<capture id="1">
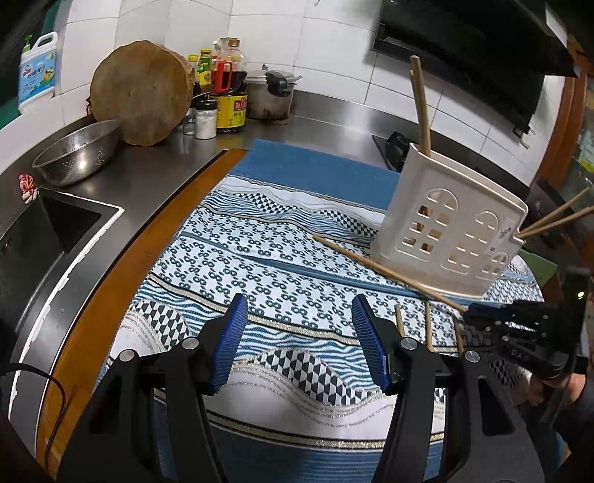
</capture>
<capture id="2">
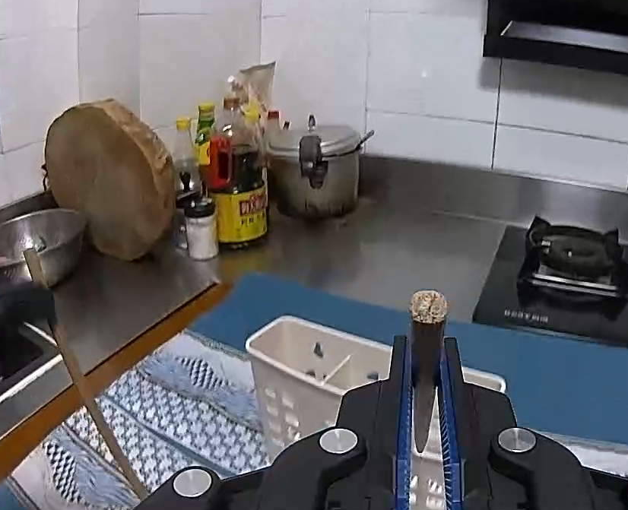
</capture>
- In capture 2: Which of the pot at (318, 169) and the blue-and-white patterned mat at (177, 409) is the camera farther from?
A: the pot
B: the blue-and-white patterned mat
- A
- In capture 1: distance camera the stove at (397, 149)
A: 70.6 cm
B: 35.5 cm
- A
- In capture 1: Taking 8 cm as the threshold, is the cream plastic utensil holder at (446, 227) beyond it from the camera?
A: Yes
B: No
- A
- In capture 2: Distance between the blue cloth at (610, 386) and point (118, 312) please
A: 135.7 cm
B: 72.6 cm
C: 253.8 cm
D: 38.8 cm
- B
